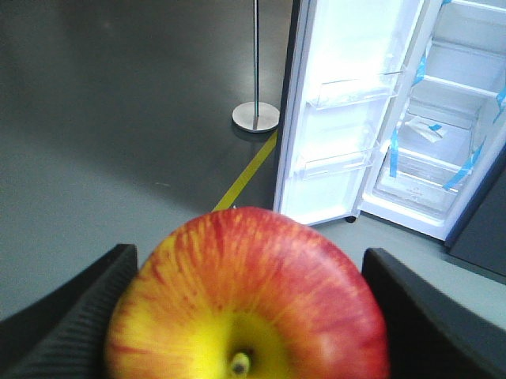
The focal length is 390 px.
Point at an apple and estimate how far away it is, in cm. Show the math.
Location: (245, 294)
Opposite edges: (124, 292), (371, 292)
Span in the image = 371 − 124 = 247 px
True span ≈ 5.9 cm
Distance from the camera = focal length × true span / span in the image = 390 × 5.9 / 247 = 9.3 cm
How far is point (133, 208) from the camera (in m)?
1.649
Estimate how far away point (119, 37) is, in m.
2.842
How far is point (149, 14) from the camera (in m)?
3.163
